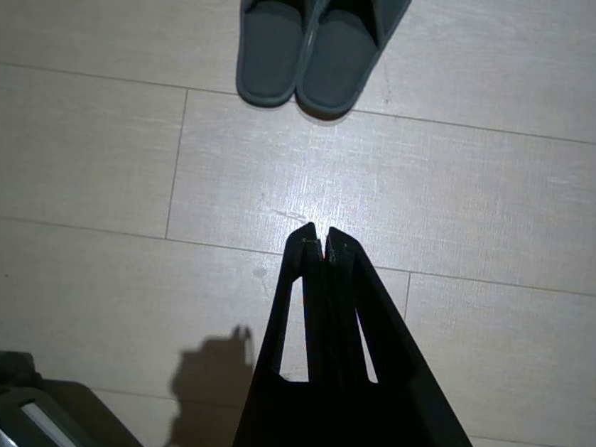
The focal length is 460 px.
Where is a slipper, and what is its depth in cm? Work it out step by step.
Position in the image: (356, 23)
Edges: (310, 29), (375, 64)
Apparent size = √((375 - 310)² + (64 - 29)²) = 74 px
True size ≈ 9.4 cm
Depth = focal length · true size / apparent size = 460 · 9.4 / 74 = 58.4 cm
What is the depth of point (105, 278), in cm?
57.9
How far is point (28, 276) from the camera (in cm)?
57.7
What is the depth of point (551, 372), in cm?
58.5
